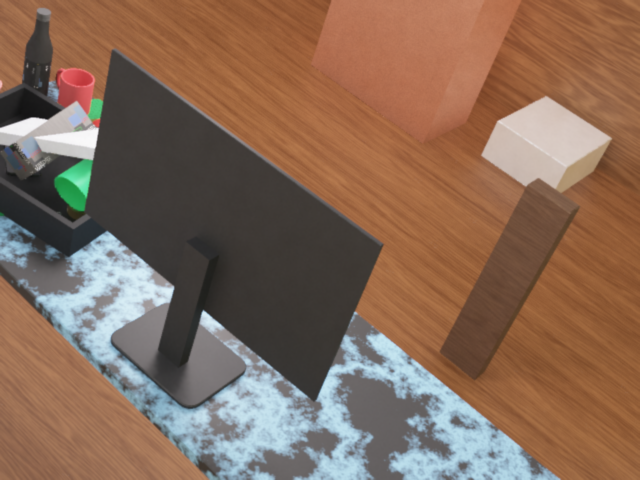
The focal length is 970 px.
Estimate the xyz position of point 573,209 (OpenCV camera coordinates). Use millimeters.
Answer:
(750, -90, 2878)

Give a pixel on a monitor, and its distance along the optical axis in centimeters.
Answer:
(220, 244), 162.1 centimeters

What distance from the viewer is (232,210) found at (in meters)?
1.572

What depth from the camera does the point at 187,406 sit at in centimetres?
171.8

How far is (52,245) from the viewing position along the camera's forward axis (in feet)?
6.341

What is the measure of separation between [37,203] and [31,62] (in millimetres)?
452

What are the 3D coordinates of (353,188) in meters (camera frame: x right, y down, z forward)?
(0.137, -0.211, 3.984)

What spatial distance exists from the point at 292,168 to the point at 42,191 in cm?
198.7

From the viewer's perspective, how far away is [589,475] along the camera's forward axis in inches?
123.70

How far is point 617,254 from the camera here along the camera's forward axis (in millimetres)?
4171

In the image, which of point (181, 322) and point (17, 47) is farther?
point (17, 47)

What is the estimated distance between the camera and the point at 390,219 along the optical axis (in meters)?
3.894

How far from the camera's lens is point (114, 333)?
179.6cm

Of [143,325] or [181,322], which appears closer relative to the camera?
[181,322]

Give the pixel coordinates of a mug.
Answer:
(75,88)

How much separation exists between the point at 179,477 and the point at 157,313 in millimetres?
979

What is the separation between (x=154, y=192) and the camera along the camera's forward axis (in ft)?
5.494

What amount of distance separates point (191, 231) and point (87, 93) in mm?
748
